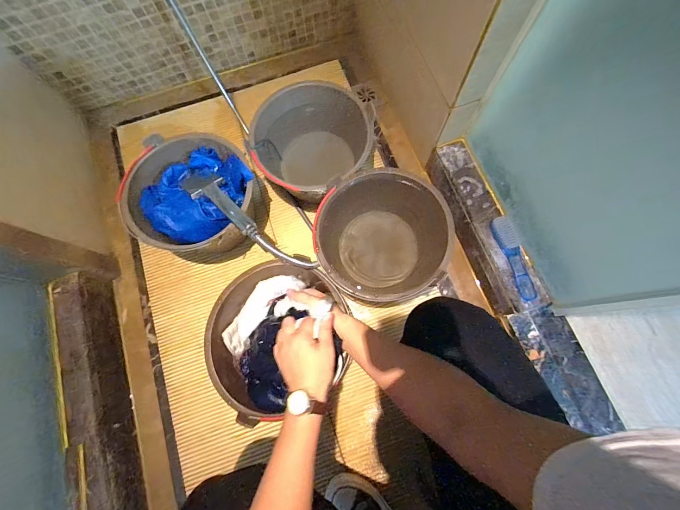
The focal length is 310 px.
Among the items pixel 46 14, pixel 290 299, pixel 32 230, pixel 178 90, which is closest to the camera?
pixel 290 299

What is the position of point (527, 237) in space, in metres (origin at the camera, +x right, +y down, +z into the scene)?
(0.408, -0.038, 0.663)

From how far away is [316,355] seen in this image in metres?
0.452

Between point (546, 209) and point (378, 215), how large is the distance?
13.82 inches

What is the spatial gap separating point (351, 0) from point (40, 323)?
111.5 cm

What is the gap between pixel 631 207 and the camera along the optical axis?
42.5 cm

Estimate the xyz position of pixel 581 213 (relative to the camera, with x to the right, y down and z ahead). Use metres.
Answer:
(0.429, -0.073, 0.541)

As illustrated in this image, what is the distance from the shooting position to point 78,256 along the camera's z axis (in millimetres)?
719

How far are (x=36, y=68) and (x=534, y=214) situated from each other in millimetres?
1256

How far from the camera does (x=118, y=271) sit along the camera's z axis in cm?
82.0

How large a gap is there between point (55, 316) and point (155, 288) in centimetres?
19.6

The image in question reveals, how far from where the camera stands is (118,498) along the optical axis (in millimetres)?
610

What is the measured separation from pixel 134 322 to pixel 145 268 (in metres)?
0.140

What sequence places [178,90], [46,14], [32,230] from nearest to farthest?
1. [32,230]
2. [46,14]
3. [178,90]

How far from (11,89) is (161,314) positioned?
24.16 inches

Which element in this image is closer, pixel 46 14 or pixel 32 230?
pixel 32 230

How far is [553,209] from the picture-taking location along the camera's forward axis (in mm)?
572

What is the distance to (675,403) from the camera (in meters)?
0.657

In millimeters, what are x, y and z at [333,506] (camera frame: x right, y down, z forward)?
(-13, 490, 594)

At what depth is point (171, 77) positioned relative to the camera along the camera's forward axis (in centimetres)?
94.1

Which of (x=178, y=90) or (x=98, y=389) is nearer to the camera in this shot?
(x=98, y=389)

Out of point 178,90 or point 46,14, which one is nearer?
point 46,14

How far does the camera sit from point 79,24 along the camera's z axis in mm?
744
